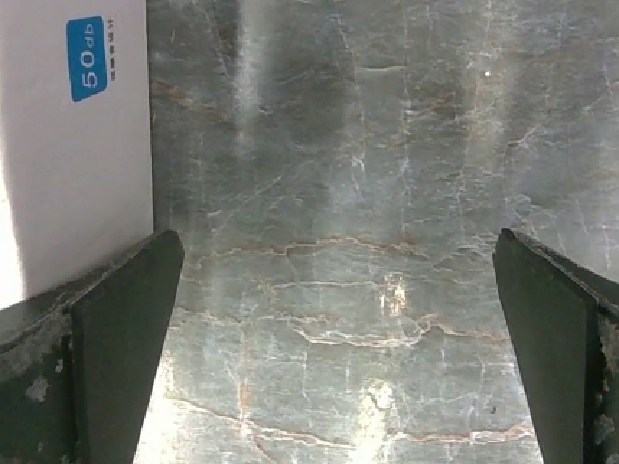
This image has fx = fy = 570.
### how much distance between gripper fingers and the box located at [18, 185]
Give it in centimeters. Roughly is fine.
roughly 8 cm

